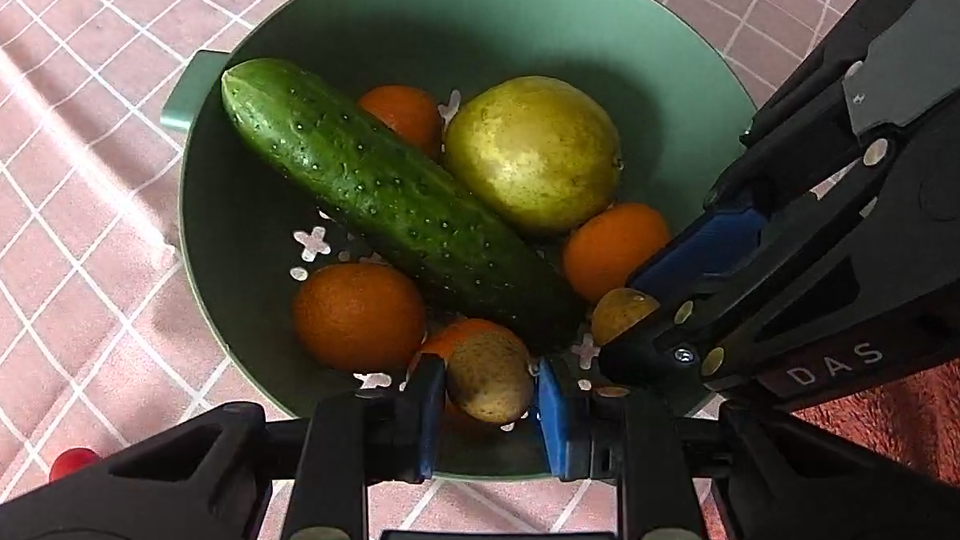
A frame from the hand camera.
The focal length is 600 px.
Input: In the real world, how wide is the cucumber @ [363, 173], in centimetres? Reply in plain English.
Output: The width of the cucumber @ [363, 173] is 3.5 cm.
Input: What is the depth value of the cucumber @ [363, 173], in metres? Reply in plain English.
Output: The distance between the lens and the cucumber @ [363, 173] is 0.191 m.
